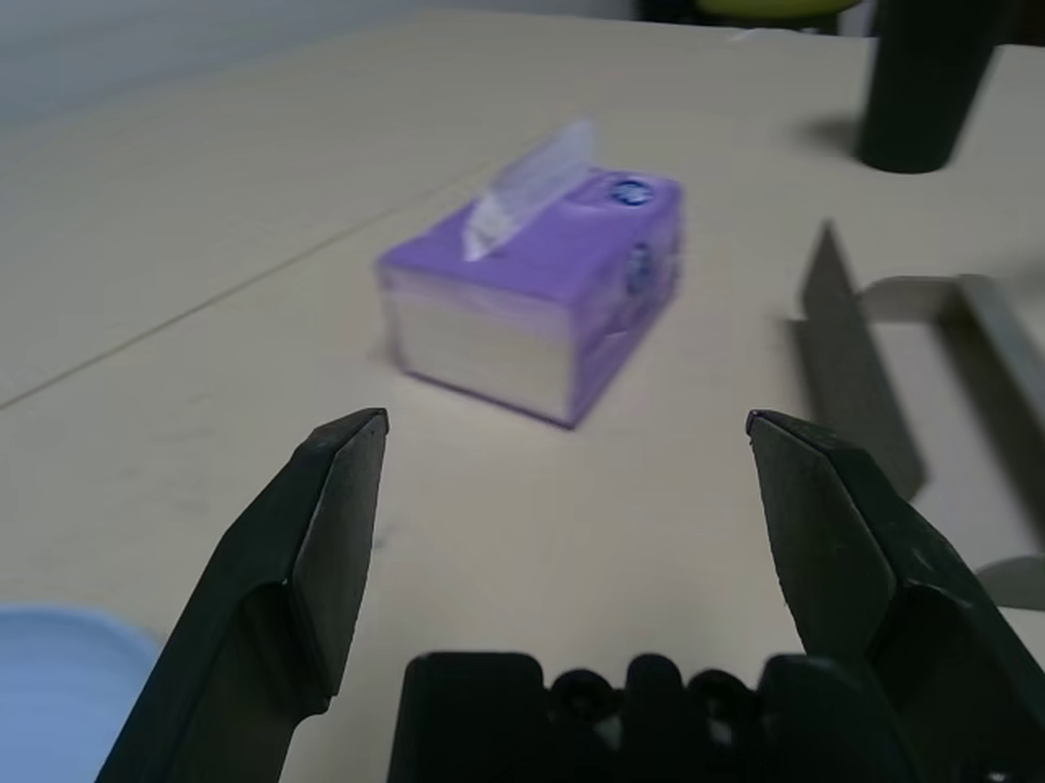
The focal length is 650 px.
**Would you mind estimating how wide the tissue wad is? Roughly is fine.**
About 9 cm

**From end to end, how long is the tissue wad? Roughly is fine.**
About 15 cm

